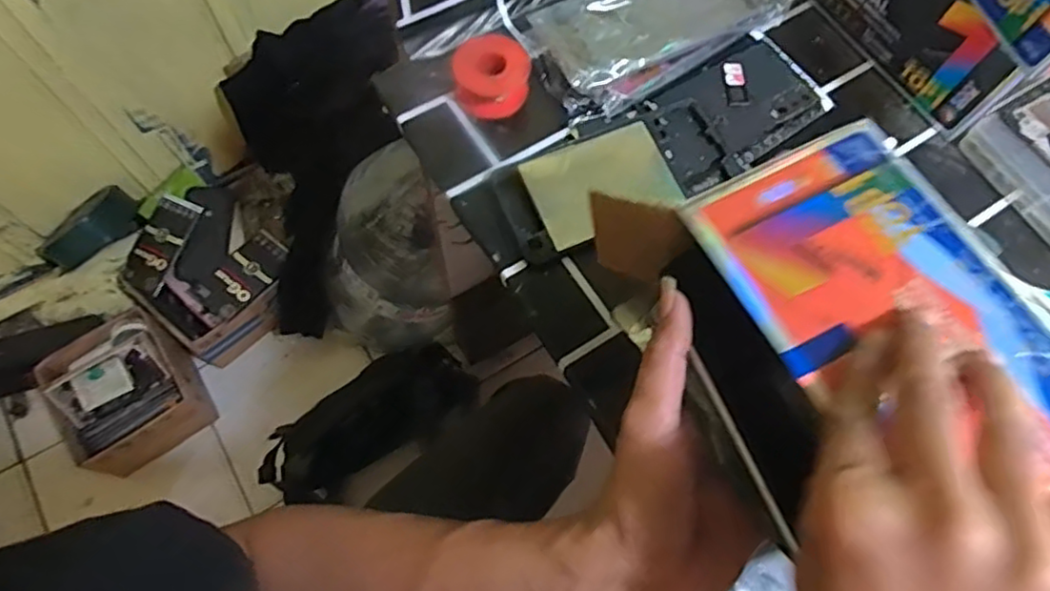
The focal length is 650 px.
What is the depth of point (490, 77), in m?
0.448
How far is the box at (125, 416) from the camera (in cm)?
106.6
